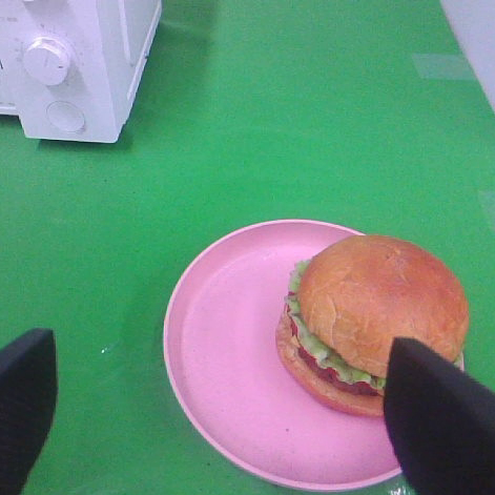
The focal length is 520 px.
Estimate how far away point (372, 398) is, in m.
0.355
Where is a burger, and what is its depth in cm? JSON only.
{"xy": [375, 305], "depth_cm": 31.7}
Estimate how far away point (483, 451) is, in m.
0.082
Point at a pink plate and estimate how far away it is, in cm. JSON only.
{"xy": [222, 363], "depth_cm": 38.6}
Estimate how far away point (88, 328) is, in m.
0.403
